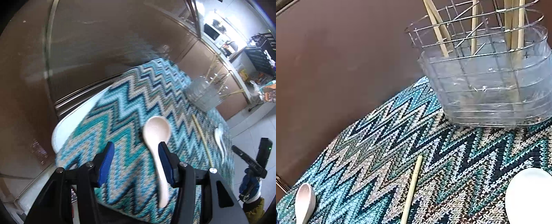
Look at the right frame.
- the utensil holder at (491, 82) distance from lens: 241 mm
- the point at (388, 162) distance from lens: 317 mm
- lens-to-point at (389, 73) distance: 489 mm
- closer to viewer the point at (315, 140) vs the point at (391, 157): the point at (391, 157)
